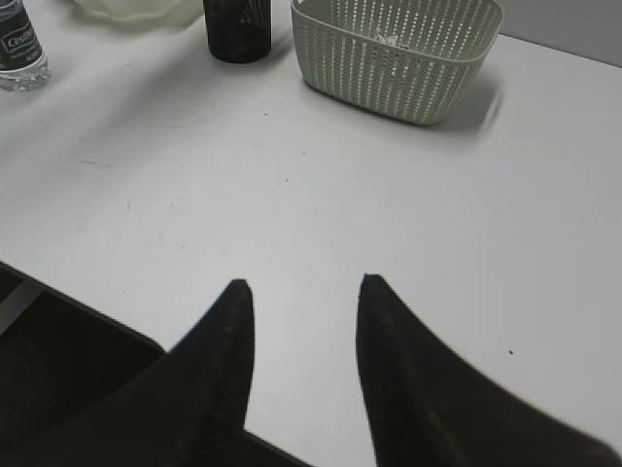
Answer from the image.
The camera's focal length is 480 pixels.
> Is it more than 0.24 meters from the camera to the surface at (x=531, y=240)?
Yes.
